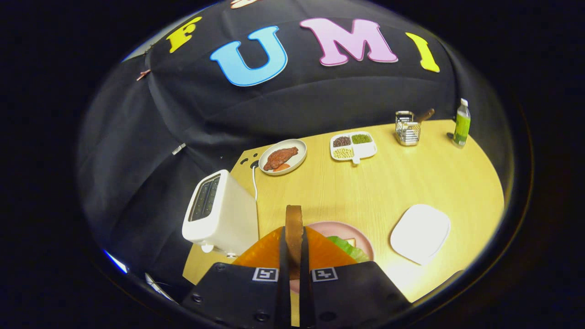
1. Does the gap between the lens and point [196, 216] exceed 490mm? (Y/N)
N
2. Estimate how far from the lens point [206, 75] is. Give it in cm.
Around 46.4cm.
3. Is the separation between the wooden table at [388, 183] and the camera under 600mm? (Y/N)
Y
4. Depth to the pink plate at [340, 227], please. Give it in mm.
Maybe 307mm.
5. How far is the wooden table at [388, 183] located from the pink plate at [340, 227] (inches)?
Just about 7.6in.
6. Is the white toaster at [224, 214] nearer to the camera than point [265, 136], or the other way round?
The white toaster at [224, 214] is closer to the camera.
